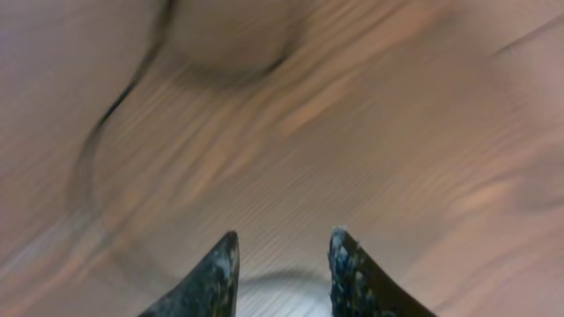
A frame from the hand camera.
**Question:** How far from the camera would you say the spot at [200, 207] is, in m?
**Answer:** 0.278 m.

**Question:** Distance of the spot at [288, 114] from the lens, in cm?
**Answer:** 29.9 cm.

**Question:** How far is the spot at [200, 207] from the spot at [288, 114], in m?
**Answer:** 0.129 m.

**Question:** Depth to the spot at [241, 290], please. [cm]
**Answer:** 27.1 cm.

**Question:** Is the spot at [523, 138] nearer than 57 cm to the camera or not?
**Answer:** Yes.

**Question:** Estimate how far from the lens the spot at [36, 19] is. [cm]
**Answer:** 29.1 cm.

